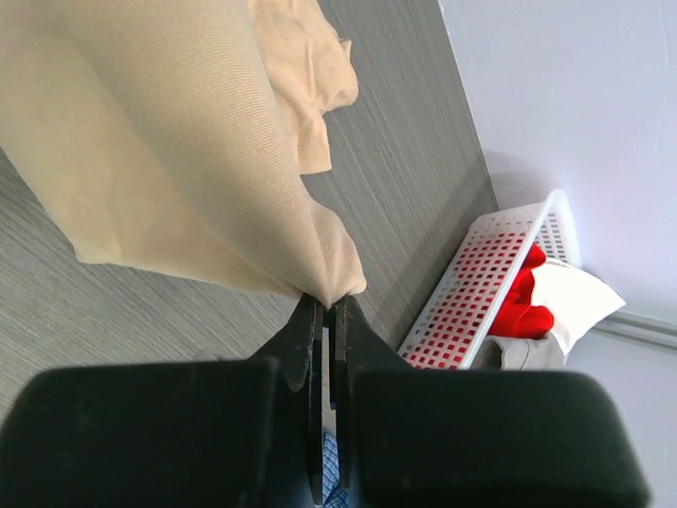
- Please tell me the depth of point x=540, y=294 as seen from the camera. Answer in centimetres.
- about 53.8 centimetres
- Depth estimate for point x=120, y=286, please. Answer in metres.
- about 0.265 metres
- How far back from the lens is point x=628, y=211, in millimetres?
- about 485 millimetres
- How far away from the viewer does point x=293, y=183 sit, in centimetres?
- about 13.1 centimetres
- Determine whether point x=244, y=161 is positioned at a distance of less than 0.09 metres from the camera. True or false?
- false
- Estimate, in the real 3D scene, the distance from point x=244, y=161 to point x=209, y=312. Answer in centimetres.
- about 21.4 centimetres
